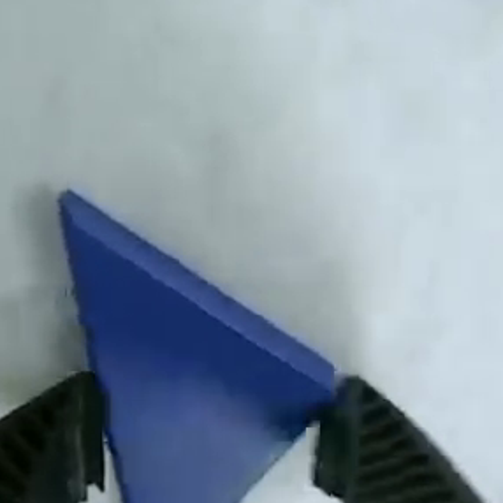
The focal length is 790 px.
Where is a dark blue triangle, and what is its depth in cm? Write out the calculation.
Pixel: (185, 375)
Opposite edges: (104, 394), (306, 346)
Span in the image = √((306 - 104)² + (394 - 346)²) = 208 px
Actual span ≈ 3.0 cm
Depth = focal length × actual span / span in the image = 790 × 3.0 / 208 = 11.4 cm
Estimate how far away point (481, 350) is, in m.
0.12
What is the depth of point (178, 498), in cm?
12.3
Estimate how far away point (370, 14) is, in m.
0.10
